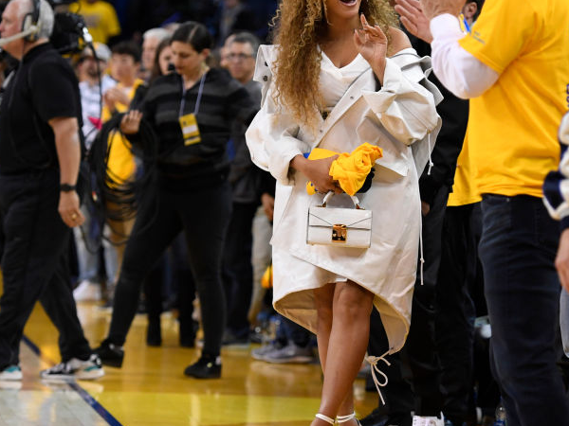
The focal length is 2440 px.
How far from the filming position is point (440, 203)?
399 inches

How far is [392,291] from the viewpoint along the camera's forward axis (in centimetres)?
876

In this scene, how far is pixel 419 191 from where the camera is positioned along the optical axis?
9.55 m

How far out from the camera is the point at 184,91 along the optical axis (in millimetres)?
14074

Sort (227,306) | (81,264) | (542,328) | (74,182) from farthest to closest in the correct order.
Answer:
(81,264) → (227,306) → (74,182) → (542,328)

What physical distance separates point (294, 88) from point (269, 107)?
0.25 metres

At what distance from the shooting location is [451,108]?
10.2 metres

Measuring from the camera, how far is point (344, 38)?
9.21 meters

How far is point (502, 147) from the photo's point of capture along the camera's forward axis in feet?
22.2

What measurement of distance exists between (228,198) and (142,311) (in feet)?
18.3

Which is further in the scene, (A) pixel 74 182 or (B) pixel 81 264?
(B) pixel 81 264

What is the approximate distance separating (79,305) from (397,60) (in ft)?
37.3

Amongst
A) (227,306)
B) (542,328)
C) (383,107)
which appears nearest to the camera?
(542,328)

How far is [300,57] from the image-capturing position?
353 inches

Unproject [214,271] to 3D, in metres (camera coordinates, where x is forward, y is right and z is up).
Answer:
(13.70, -0.39, -0.33)

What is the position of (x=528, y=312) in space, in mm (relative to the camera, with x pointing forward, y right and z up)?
(6560, 658, -270)

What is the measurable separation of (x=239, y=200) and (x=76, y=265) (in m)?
7.53

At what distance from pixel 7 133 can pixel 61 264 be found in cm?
110

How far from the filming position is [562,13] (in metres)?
6.64

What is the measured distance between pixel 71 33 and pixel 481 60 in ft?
22.9

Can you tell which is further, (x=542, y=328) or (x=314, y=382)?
(x=314, y=382)

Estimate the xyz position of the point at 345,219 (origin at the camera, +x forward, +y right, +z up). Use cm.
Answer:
(860, 22, -2)

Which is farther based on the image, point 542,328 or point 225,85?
point 225,85
